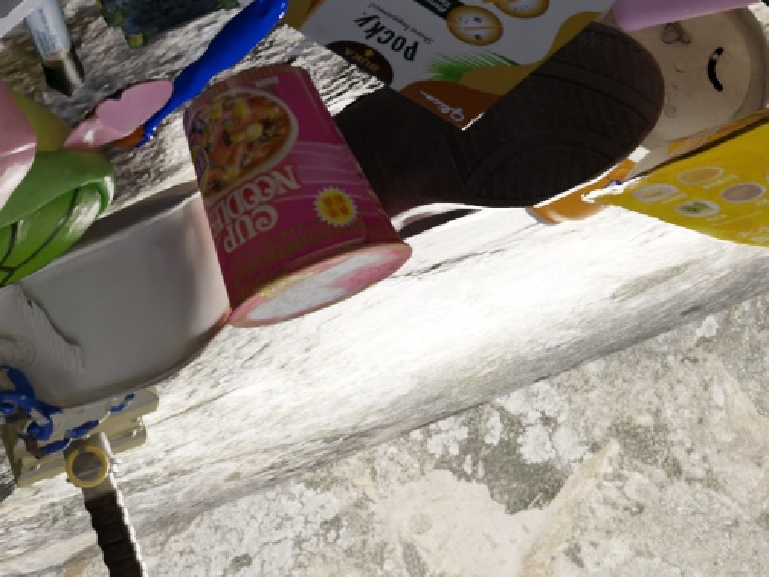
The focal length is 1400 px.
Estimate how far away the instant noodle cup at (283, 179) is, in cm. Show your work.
Endpoints: (216, 83), (328, 306)
Actual span ≈ 12.4 cm
Apparent span = √((328 − 216)² + (306 − 83)²) = 250 px
Distance = focal length × actual span ÷ apparent span = 1400 × 12.4 ÷ 250 = 69.4 cm
